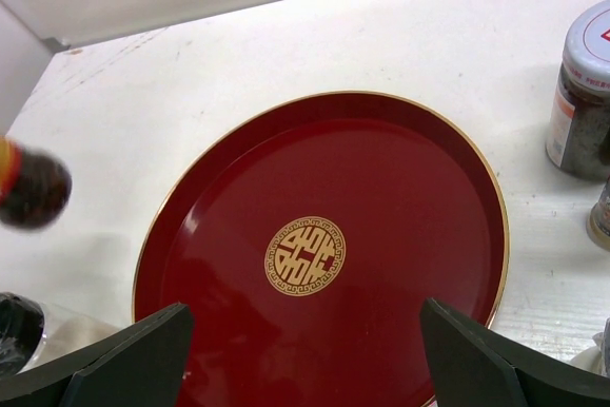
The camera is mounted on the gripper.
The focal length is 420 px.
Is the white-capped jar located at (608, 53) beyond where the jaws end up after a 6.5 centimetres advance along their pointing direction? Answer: Yes
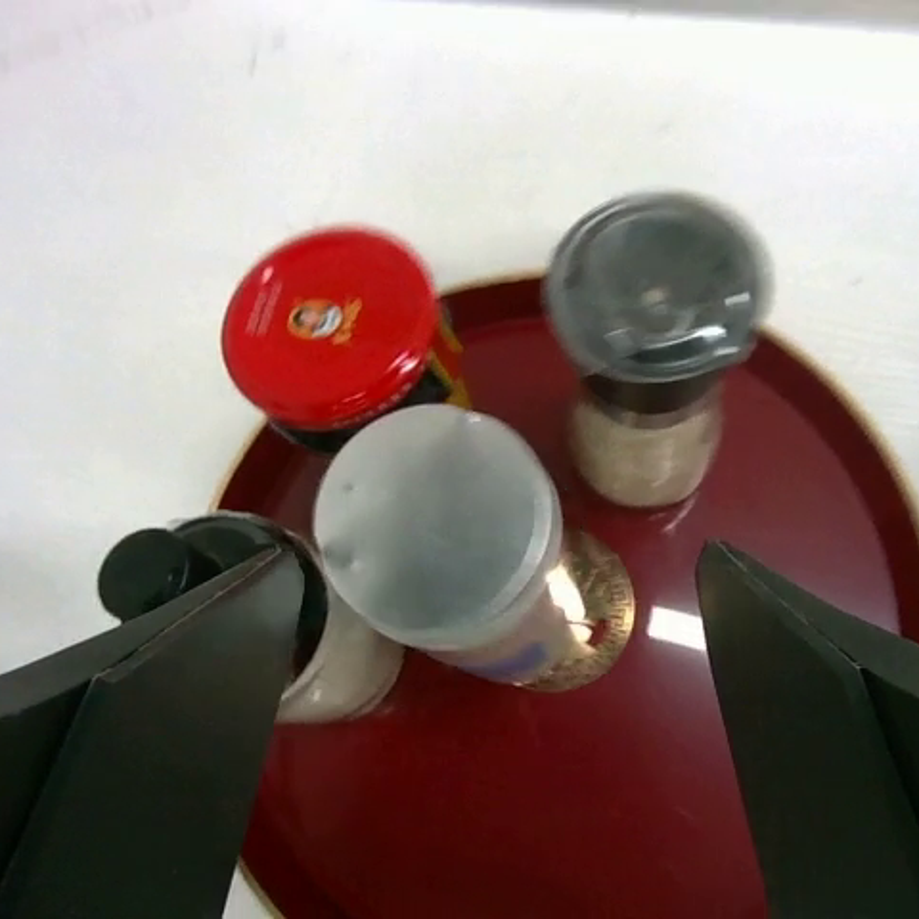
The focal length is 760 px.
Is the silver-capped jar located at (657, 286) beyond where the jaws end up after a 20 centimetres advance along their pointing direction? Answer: No
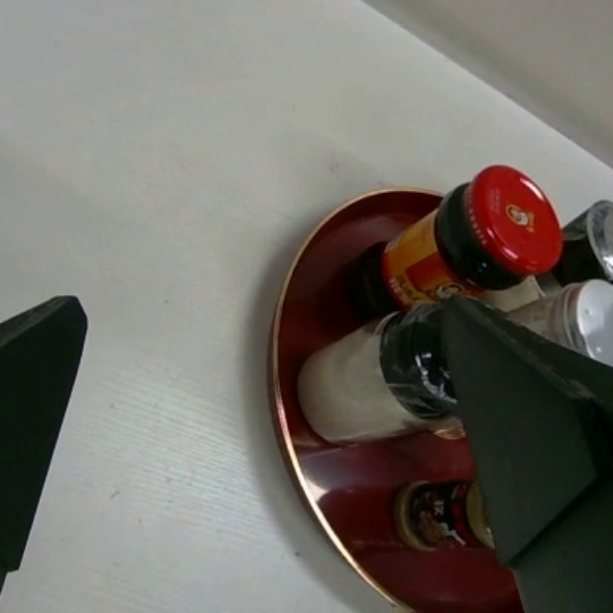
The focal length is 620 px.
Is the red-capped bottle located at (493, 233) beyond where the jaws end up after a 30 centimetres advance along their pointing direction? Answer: No
